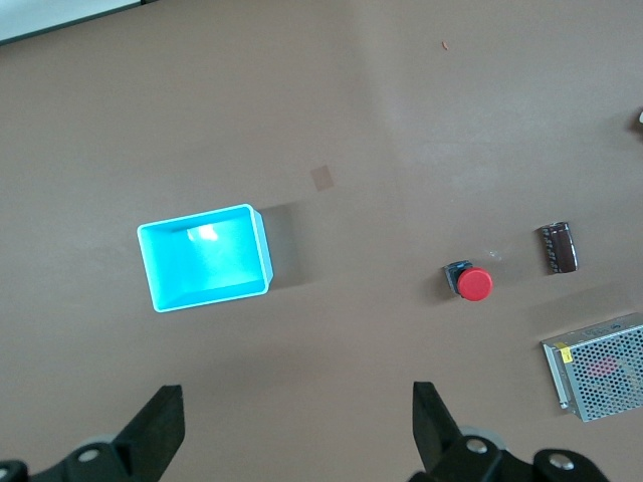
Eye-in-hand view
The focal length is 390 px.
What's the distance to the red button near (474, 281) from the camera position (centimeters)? around 43.6 centimeters
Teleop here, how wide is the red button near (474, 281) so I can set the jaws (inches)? around 1.5 inches
